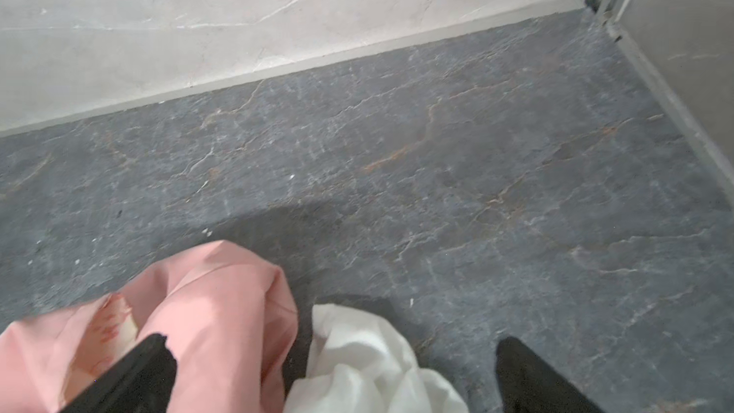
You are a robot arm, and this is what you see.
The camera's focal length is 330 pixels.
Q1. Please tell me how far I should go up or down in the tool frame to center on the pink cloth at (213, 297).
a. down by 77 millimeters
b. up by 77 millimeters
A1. a

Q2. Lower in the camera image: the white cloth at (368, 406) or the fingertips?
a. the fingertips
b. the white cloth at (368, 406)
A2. b

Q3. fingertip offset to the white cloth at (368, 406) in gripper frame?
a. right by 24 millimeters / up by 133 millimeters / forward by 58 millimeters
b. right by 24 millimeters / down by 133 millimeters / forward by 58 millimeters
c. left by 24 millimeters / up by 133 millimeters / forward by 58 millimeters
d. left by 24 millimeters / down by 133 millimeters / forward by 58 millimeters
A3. b

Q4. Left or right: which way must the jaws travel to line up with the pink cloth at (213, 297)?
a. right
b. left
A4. b

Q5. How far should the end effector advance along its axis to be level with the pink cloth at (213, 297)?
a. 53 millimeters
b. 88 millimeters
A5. b

